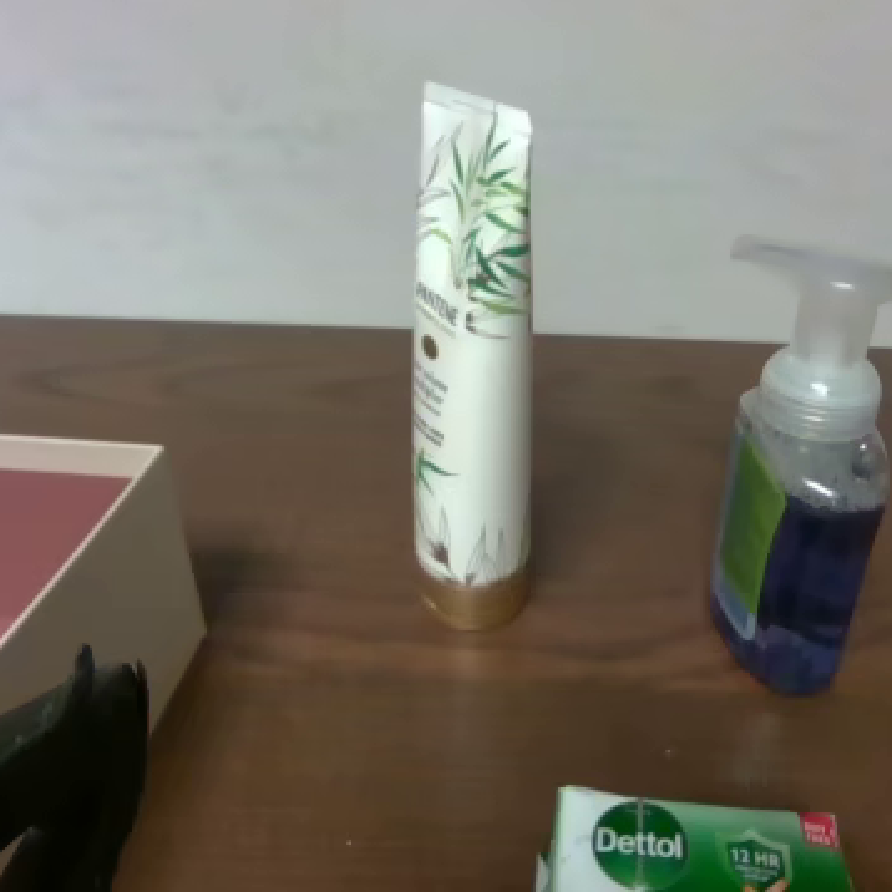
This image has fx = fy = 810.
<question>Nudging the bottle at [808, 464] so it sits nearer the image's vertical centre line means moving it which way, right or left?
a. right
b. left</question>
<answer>b</answer>
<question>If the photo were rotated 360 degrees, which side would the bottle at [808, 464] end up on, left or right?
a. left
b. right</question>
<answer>b</answer>
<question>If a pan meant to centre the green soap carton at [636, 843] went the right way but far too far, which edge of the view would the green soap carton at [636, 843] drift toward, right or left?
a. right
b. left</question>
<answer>b</answer>
